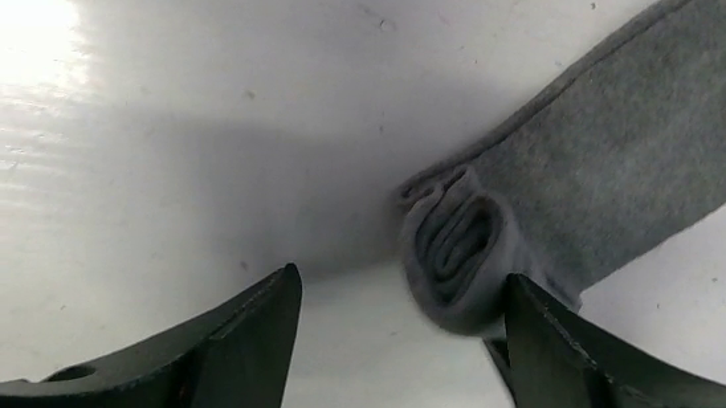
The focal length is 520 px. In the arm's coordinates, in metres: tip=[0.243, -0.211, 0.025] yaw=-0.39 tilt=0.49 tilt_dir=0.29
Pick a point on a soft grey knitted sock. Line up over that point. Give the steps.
Soft grey knitted sock: at (678, 111)
Where the gripper would land: (397, 274)
Gap right in the image ≈ 0.097 m
Gap up in the image ≈ 0.035 m
Image right, in the arm's axes = (cos(yaw), sin(yaw)) = (cos(-0.39), sin(-0.39)) = (0.925, -0.380)
Image up, in the arm's axes = (-sin(yaw), cos(yaw)) = (0.380, 0.925)
Move = gap right × image right + gap up × image up = 0.097 × (0.925, -0.380) + 0.035 × (0.380, 0.925) = (0.103, -0.004) m
Target = tip + move = (0.243, -0.211) + (0.103, -0.004) = (0.346, -0.215) m
Distance to move = √(0.103² + (-0.004)²) = 0.103 m
Lined up before moving (within 0.02 m)? 0.103 ≥ 0.02, so no
